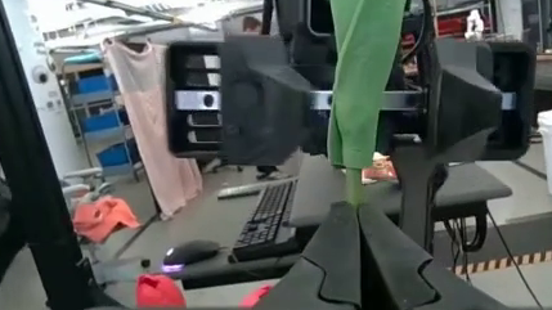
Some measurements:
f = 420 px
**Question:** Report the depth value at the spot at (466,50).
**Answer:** Estimated at 0.19m.

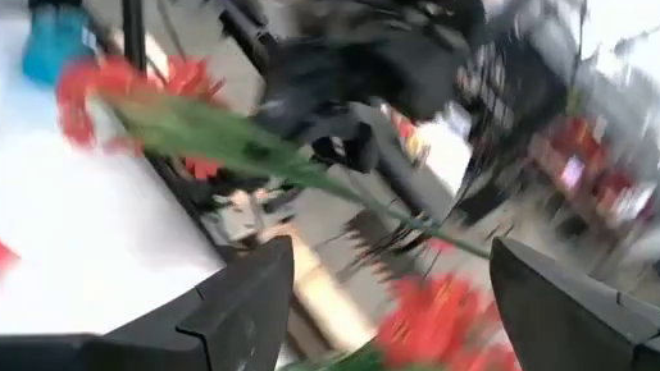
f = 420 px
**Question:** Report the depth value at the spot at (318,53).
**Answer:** Estimated at 0.27m.

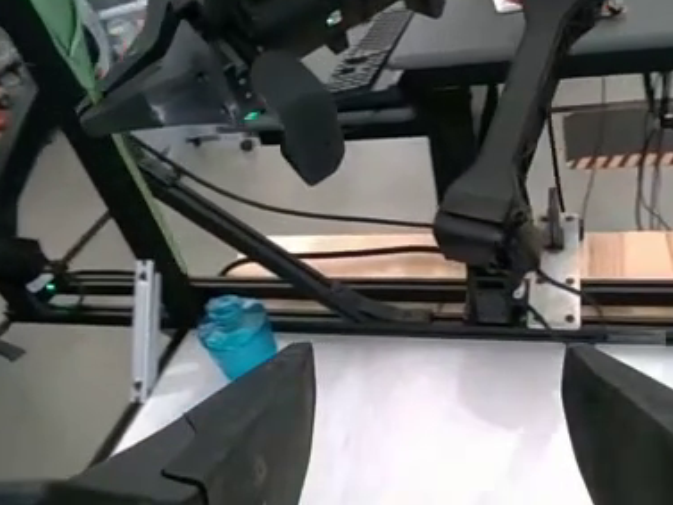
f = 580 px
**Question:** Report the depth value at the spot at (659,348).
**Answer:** Estimated at 0.51m.

